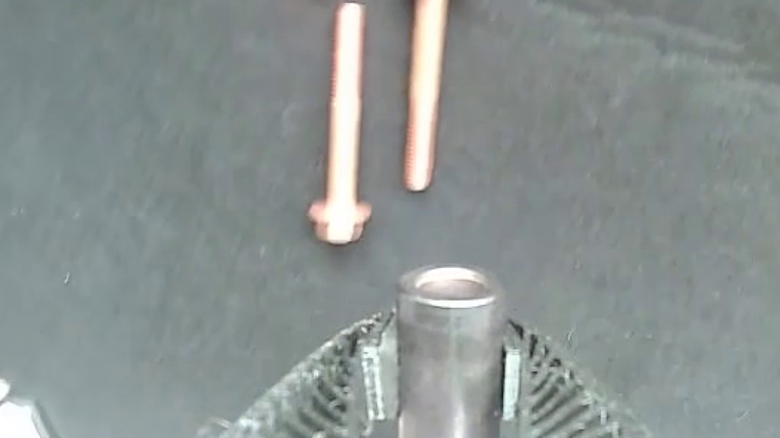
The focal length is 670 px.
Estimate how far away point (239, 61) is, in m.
0.23
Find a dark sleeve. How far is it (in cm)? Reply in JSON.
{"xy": [453, 403], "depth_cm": 11.9}
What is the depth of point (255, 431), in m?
0.10
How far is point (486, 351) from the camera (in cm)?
11.8
